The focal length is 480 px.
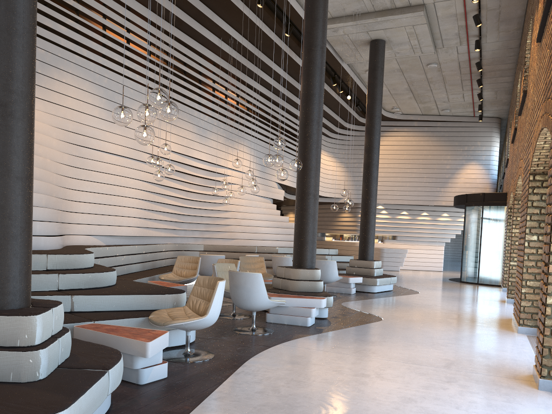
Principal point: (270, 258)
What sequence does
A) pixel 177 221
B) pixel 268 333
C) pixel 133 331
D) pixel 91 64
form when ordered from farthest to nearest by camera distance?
1. pixel 177 221
2. pixel 91 64
3. pixel 268 333
4. pixel 133 331

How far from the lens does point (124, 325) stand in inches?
176

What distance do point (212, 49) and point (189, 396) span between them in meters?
9.44

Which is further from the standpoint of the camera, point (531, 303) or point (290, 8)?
point (290, 8)

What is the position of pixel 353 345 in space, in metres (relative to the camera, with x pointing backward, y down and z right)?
(-5.38, 0.99, 0.94)

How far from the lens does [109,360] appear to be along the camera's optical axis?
121 inches

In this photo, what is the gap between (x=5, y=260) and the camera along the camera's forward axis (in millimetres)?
2730

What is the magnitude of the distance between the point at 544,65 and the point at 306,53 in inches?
134

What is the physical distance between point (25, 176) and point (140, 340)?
4.75 ft

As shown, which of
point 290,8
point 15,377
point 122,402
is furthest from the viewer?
point 290,8

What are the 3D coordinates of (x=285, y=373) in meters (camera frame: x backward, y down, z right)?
(-4.17, 1.01, 0.13)

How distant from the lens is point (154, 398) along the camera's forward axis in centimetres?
344

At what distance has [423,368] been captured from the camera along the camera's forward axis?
4549 mm

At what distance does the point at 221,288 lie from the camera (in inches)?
178

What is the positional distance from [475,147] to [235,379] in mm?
17502

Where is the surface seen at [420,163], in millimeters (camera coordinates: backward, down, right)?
(-18851, -3761, 5960)

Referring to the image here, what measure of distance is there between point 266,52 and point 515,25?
18.8ft

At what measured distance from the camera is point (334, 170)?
19329 mm

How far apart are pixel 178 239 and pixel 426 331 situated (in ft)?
23.4

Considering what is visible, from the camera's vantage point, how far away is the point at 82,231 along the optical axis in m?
7.82

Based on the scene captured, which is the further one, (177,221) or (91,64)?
(177,221)

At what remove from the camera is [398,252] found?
19.3m
